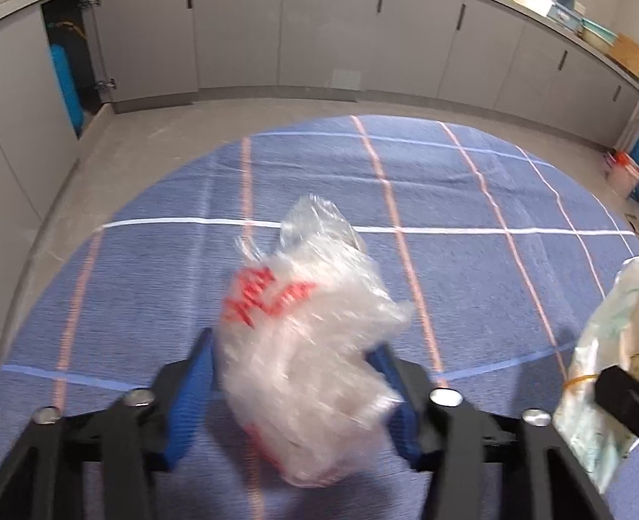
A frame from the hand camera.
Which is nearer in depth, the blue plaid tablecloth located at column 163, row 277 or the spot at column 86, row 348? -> spot at column 86, row 348
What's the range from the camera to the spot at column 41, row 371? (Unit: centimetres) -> 10.7
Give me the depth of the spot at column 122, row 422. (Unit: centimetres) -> 6.1
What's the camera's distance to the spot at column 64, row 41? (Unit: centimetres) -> 88.8
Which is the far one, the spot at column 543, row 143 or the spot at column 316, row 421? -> spot at column 543, row 143
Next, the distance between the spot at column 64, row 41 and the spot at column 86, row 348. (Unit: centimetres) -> 165.1
